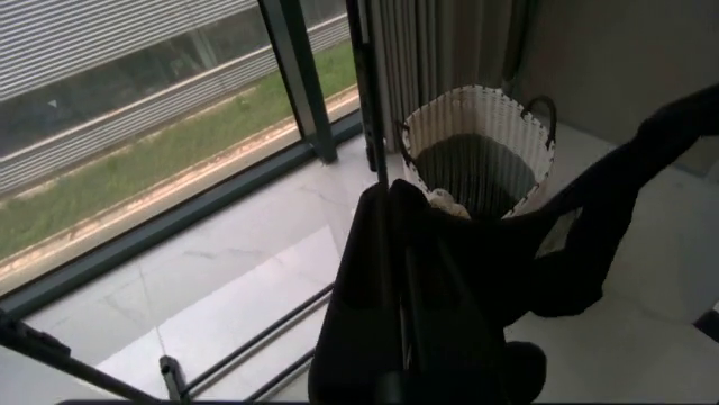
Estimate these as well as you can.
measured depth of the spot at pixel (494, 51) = 63.7 in
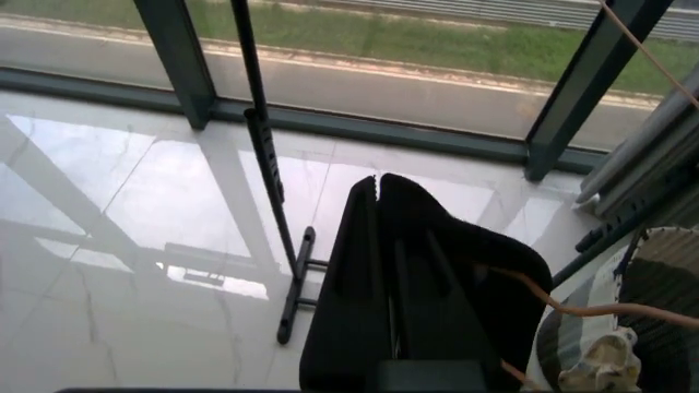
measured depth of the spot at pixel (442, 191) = 54.8 in
